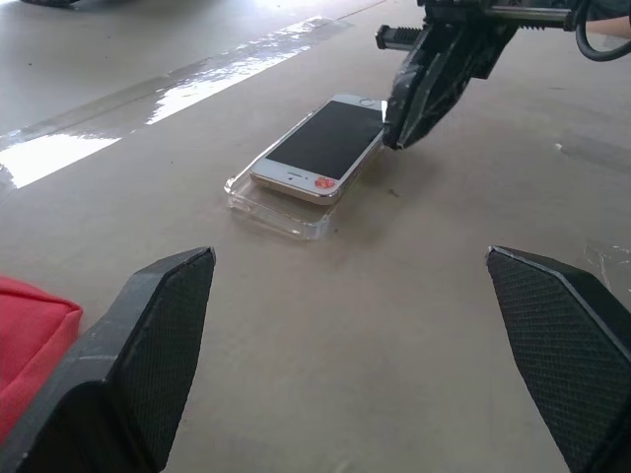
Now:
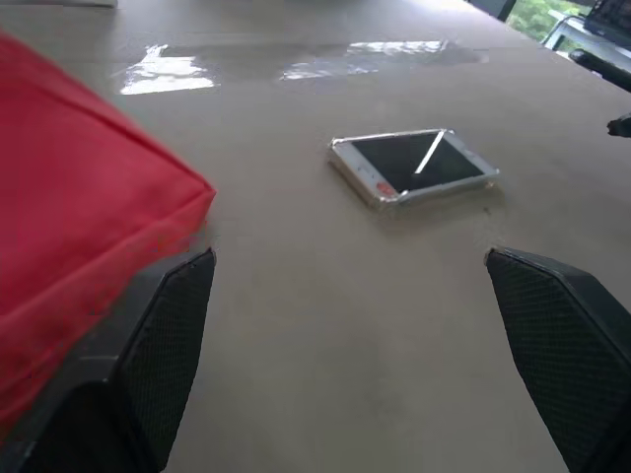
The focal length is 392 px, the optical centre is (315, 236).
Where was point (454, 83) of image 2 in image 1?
[326, 61]
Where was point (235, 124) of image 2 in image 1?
[105, 196]
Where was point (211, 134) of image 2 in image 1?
[80, 218]
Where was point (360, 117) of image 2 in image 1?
[240, 135]
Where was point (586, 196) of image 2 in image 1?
[484, 131]
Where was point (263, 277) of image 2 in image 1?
hidden
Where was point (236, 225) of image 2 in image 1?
hidden
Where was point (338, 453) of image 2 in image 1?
out of view
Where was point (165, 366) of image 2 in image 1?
on the gripper
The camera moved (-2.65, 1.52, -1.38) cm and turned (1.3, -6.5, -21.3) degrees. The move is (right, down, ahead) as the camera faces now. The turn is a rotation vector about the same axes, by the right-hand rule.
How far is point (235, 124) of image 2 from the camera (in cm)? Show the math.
Same point in image 1: (105, 196)
Lens distortion: small
With the camera's turn undone = (105, 196) rotated by (-1.3, 6.5, 21.3) degrees = (184, 145)
Disparity in x = 184 - 235 = -51 px
Pixels from centre = 184 - 315 = -131 px
Depth = (focal length × move right - pixels from centre × move ahead) / disparity = (392 × (-2.65) - (-131) × (-1.38)) / (-51) = (-1038.8 - 180.78) / (-51) = -1219.58 / (-51) = 23.9 cm
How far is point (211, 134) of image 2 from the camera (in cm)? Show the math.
Same point in image 1: (80, 218)
Lens distortion: small
With the camera's turn undone = (80, 218) rotated by (-1.3, 6.5, 21.3) degrees = (156, 156)
Disparity in x = 156 - 211 = -55 px
Pixels from centre = 156 - 315 = -159 px
Depth = (focal length × move right - pixels from centre × move ahead) / disparity = (392 × (-2.65) - (-159) × (-1.38)) / (-55) = (-1038.8 - 219.42) / (-55) = -1258.22 / (-55) = 22.9 cm
